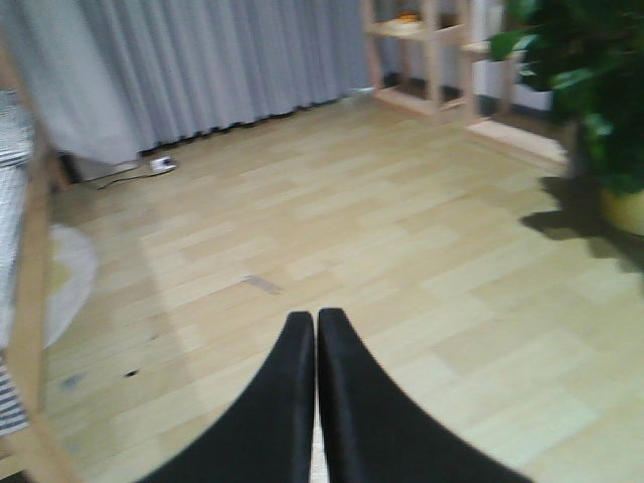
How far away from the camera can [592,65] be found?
1.374 meters

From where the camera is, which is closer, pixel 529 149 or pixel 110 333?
pixel 110 333

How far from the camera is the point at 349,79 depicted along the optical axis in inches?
136.73

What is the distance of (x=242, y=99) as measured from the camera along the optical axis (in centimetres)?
321.3

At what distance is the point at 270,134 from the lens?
312.5 cm

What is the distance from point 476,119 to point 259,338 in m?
1.749

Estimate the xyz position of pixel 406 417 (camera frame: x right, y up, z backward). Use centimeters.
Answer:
(1.4, -2.9, -7.4)

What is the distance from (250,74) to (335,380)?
3.274m

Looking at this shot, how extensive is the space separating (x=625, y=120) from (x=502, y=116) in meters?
1.292

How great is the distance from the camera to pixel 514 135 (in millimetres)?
2378

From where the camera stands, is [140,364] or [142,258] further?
[142,258]

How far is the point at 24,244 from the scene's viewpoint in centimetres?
142.5

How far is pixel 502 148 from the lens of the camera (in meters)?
2.365

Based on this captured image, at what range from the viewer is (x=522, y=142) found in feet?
7.552

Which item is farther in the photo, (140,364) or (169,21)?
(169,21)

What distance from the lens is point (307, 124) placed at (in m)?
3.194

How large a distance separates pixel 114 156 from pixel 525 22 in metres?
2.229

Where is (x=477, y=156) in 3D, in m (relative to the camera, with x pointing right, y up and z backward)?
(0.797, 0.305, -2.385)

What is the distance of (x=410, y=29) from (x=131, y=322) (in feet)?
6.866

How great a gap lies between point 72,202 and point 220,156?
821 mm

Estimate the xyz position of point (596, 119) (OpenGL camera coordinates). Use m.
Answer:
(0.781, 0.277, -1.374)

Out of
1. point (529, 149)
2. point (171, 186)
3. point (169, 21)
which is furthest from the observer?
point (169, 21)

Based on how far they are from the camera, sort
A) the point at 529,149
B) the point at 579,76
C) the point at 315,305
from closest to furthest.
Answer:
the point at 579,76, the point at 315,305, the point at 529,149
